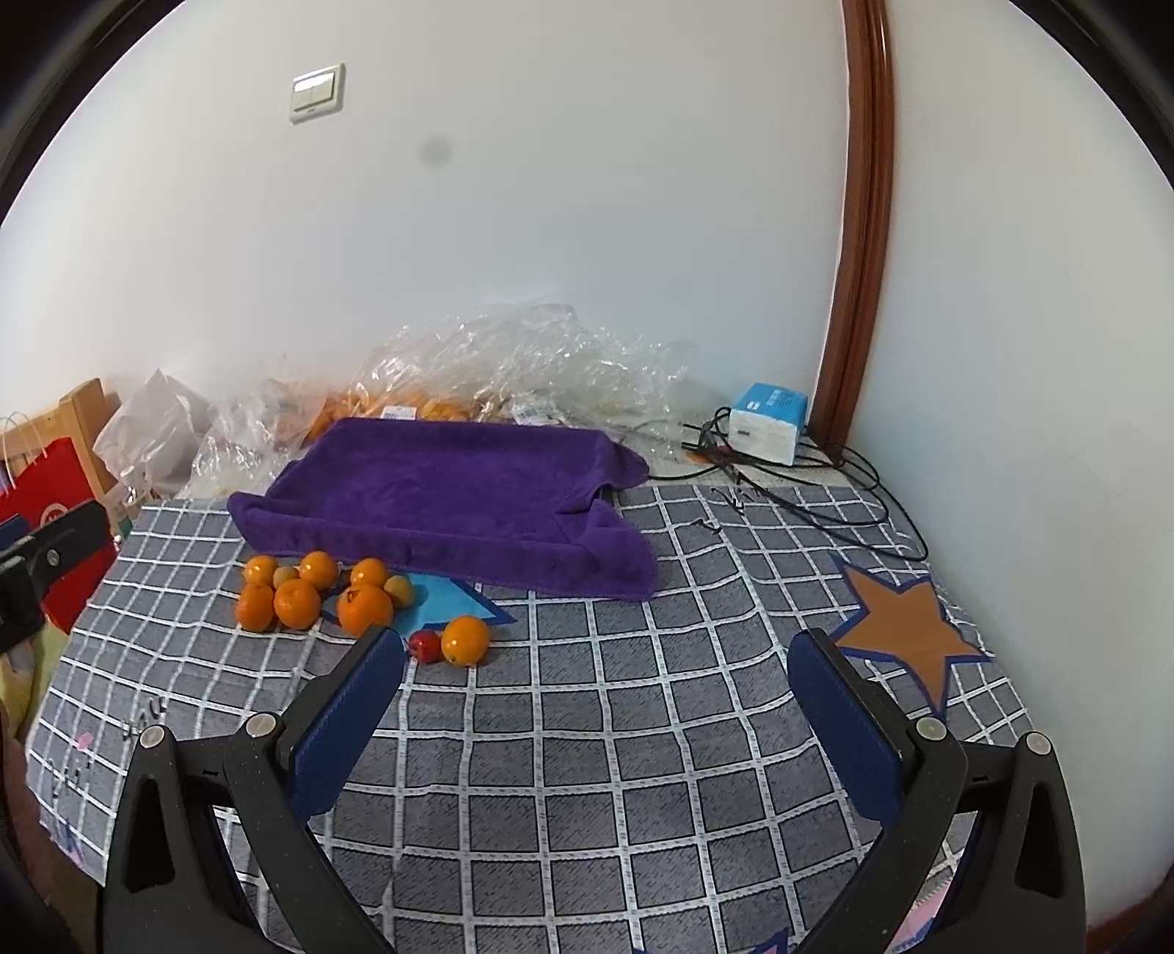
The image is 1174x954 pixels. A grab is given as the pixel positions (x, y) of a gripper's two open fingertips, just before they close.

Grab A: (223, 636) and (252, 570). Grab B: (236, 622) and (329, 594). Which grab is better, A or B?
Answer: B

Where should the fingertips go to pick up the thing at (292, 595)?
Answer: [[280, 634], [291, 563]]

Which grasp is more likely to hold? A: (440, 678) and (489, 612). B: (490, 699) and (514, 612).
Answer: A

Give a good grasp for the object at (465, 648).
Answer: [[427, 653], [505, 636]]

